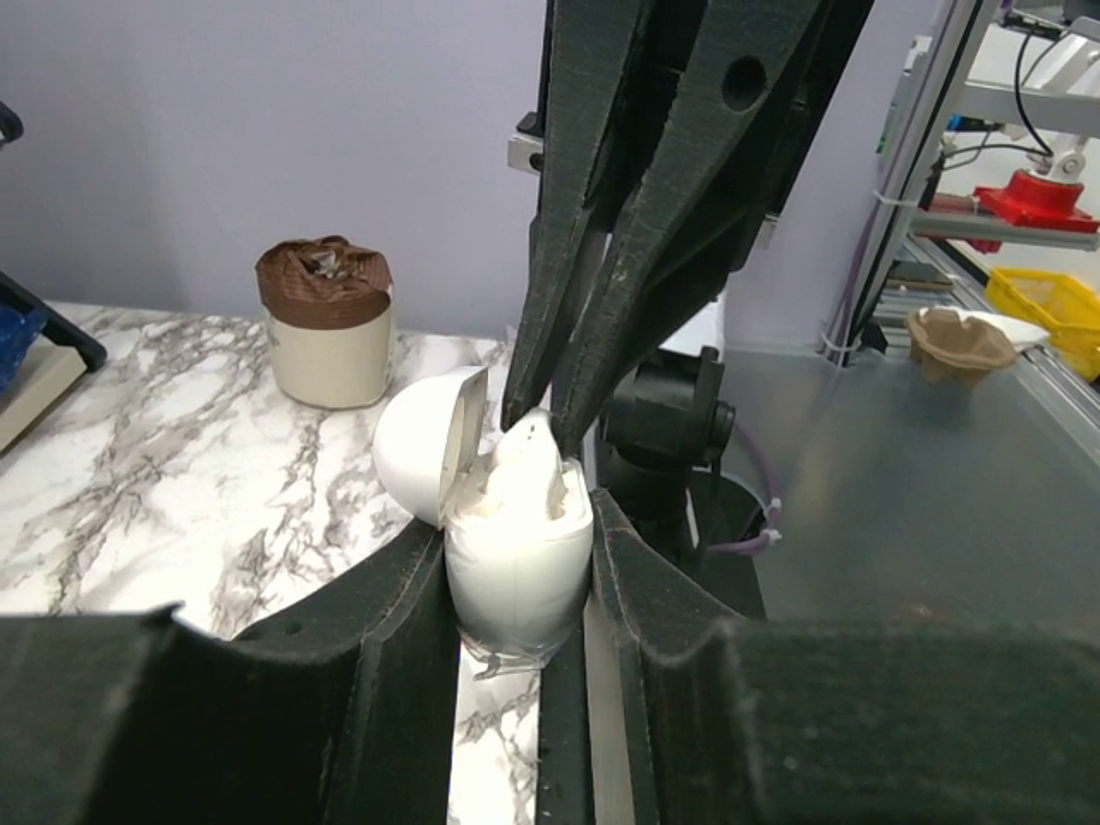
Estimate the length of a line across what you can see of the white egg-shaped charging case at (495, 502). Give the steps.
Real size: about 5.4 cm
Endpoints: (430, 378), (566, 637)
Size in the image = sqrt((566 - 430)^2 + (637 - 378)^2) = 293 px
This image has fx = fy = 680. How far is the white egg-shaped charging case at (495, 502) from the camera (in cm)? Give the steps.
Distance from the camera = focal length * real size / size in the image = 680 * 5.4 / 293 = 12.5 cm
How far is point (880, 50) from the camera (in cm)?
60.8
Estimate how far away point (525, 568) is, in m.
0.12
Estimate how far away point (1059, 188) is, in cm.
112.8
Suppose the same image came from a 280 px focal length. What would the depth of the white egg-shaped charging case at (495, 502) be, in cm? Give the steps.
Distance from the camera = focal length * real size / size in the image = 280 * 5.4 / 293 = 5.2 cm
